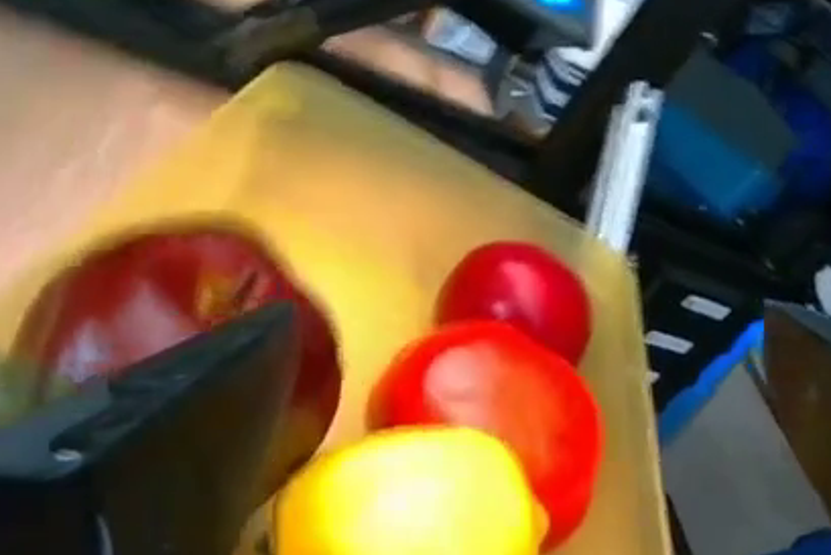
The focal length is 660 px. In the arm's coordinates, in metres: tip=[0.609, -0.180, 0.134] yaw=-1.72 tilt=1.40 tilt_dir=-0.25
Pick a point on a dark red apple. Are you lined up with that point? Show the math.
Dark red apple: pixel (169, 310)
Going straight down, the gripper lands at: (369, 538)
Offset right in the picture ≈ -0.058 m
Offset up in the picture ≈ 0.027 m
Picture right, in the arm's axes = (cos(yaw), sin(yaw)) = (cos(-1.72), sin(-1.72)) = (-0.149, -0.989)
Picture up, in the arm's axes = (-sin(yaw), cos(yaw)) = (0.989, -0.149)
Move = offset right × picture right + offset up × picture up = -0.058 × (-0.149, -0.989) + 0.027 × (0.989, -0.149) = (0.035, 0.053) m
Goal = tip + move = (0.609, -0.180) + (0.035, 0.053) = (0.644, -0.127) m
Length of the move = √(0.035² + 0.053²) = 0.064 m
Lined up (within 0.02 m)? 0.064 ≥ 0.02, so no
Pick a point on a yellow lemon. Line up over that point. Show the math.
Yellow lemon: pixel (411, 505)
Going straight down, the gripper lands at: (369, 538)
Offset right in the picture ≈ 0.008 m
Offset up in the picture ≈ 0.008 m
Picture right, in the arm's axes = (cos(yaw), sin(yaw)) = (cos(-1.72), sin(-1.72)) = (-0.149, -0.989)
Picture up, in the arm's axes = (-sin(yaw), cos(yaw)) = (0.989, -0.149)
Move = offset right × picture right + offset up × picture up = 0.008 × (-0.149, -0.989) + 0.008 × (0.989, -0.149) = (0.007, -0.009) m
Goal = tip + move = (0.609, -0.180) + (0.007, -0.009) = (0.616, -0.189) m
Length of the move = √(0.007² + (-0.009)²) = 0.011 m
Lined up to begin with (within 0.02 m)? 0.011 < 0.02, so yes
